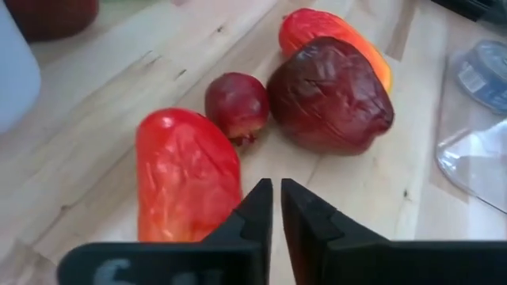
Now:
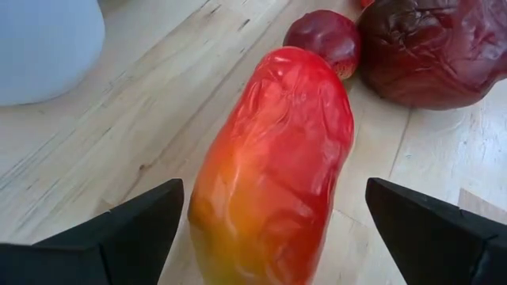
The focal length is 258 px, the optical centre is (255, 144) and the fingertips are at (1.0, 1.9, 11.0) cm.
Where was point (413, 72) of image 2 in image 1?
[308, 127]
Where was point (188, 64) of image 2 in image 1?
[123, 110]
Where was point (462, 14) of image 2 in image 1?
[336, 87]
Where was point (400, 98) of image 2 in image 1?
[307, 146]
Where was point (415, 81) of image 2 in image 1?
[311, 134]
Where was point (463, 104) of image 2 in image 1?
[353, 154]
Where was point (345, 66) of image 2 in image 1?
[251, 120]
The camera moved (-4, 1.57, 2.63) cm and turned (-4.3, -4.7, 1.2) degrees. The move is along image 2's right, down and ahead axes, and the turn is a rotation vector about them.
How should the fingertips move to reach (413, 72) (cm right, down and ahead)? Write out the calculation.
Match in image 1: (308, 127)
Lens distortion: small
With the camera's turn undone = (308, 127) rotated by (4.3, 4.7, -1.2) degrees = (330, 105)
Parallax in x = 330 - 413 = -83 px
Pixels from centre = 330 - 255 = 75 px
Depth = (focal length * move right - pixels from centre * move ahead) / parallax = (258 * (-4) - 75 * 2.63) / (-83) = (-1032 - 197.25) / (-83) = -1229.25 / (-83) = 14.8 cm
Right of the camera: about 9.2 cm
Down from the camera: about -4.2 cm
Offset = (right, down, depth) - fingertips = (9.2, -4.2, 14.8) - (1.0, 1.9, 11.0) = (8.2, -6.1, 3.8) cm
Would the fingertips close on that exact spot? no
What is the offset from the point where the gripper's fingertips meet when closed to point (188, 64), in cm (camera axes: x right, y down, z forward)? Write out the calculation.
Match in image 1: (123, 110)
Lens distortion: small
With the camera's turn undone = (123, 110) rotated by (4.3, 4.7, -1.2) degrees = (146, 94)
Parallax in x = 146 - 188 = -42 px
Pixels from centre = 146 - 255 = -109 px
Depth = (focal length * move right - pixels from centre * move ahead) / parallax = (258 * (-4) - (-109) * 2.63) / (-42) = (-1032 - (-286.67)) / (-42) = -745.33 / (-42) = 17.7 cm
Right of the camera = (x - centre x) * depth / focal length = (188 - 255) * 17.7 / 258 = -4.6 cm
Down from the camera = (y - centre y) * depth / focal length = (64 - 144) * 17.7 / 258 = -5.5 cm
Offset = (right, down, depth) - fingertips = (-4.6, -5.5, 17.7) - (1.0, 1.9, 11.0) = (-5.6, -7.4, 6.7) cm
Would the fingertips close on that exact spot? no
